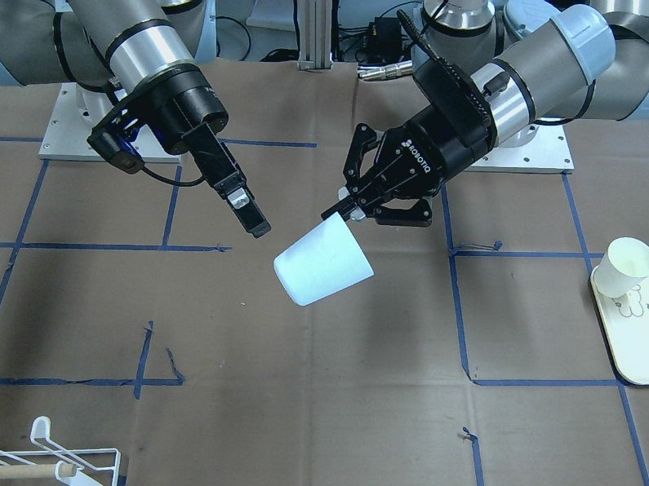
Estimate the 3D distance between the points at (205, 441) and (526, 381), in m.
0.484
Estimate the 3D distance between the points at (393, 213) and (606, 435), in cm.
50.8
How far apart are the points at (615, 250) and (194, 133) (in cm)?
70.9
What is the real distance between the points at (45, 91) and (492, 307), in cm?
95.7
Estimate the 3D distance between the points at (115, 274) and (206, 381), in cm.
25.2
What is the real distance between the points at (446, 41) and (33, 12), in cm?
58.6
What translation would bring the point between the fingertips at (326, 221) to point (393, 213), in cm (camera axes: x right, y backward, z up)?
6.9, 2.0, 0.6
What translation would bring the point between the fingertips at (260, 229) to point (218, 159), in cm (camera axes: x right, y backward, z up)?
-2.5, 7.9, 5.4
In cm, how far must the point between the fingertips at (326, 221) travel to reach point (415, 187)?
9.9
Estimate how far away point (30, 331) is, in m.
0.871
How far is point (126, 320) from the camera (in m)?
0.892
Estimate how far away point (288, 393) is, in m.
0.840
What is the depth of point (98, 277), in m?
0.925
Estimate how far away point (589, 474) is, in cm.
80.3
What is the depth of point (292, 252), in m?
0.571
